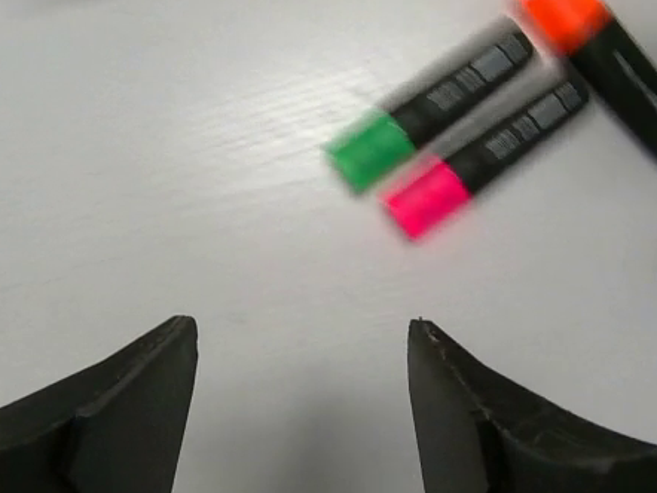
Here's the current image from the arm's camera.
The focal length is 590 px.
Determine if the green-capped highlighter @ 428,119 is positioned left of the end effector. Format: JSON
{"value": false}
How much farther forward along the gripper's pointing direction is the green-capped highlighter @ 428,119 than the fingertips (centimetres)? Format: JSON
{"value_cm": 13.3}
